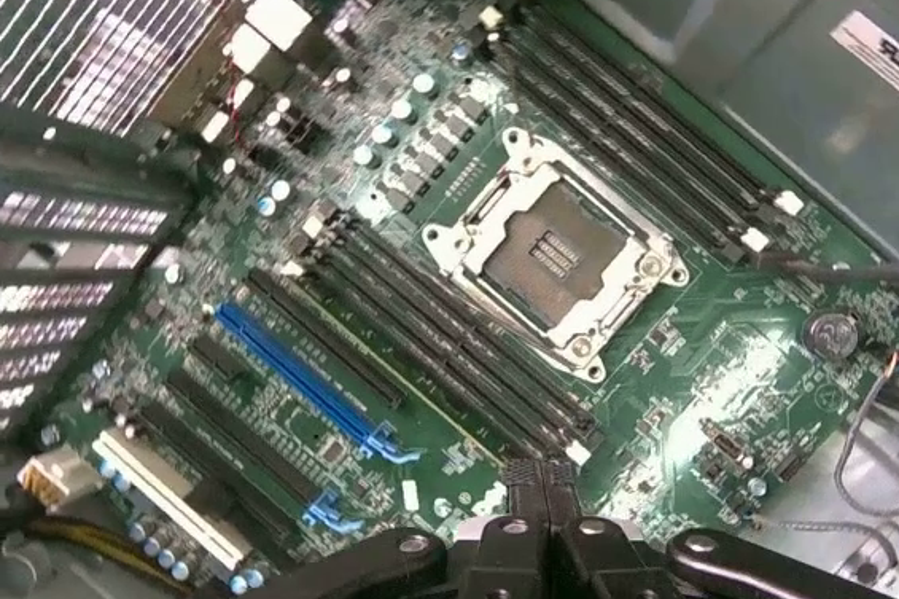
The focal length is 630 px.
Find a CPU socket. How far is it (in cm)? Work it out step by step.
Location: (549, 250)
Opposite edges: (481, 194), (628, 316)
Apparent span = sqrt((628 - 481)^2 + (316 - 194)^2) = 191 px
Real span ≈ 8.5 cm
Depth = focal length * real span / apparent span = 630 * 8.5 / 191 = 28.0 cm
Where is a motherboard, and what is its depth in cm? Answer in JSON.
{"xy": [471, 242], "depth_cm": 28.0}
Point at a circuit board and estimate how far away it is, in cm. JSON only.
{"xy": [712, 402], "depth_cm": 27.9}
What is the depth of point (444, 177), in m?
0.283
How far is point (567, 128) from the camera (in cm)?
27.6
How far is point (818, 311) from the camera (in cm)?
27.4
